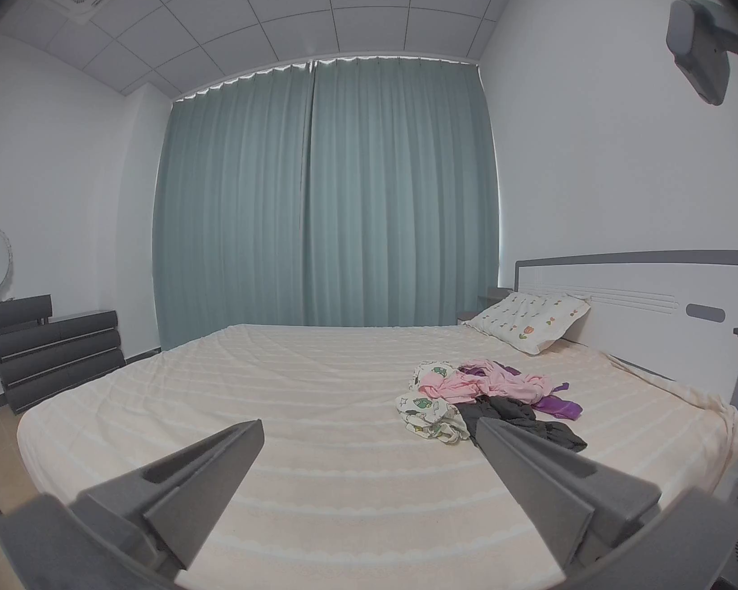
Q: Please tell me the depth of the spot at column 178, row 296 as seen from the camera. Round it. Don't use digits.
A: One hundred ninety-three centimetres
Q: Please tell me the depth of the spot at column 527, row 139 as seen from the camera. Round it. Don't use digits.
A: One hundred twenty-five centimetres
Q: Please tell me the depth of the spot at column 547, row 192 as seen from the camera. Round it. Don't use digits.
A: One hundred fourteen centimetres
